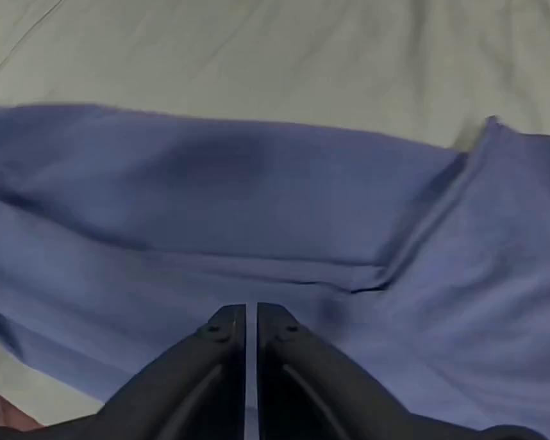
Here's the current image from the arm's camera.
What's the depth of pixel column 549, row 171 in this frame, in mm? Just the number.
187
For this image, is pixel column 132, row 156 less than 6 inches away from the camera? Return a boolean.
false
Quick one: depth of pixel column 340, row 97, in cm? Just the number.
23.1
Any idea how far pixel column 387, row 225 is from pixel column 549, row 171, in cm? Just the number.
11.6
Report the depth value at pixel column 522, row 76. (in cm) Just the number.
22.2
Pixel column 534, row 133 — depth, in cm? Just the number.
20.4
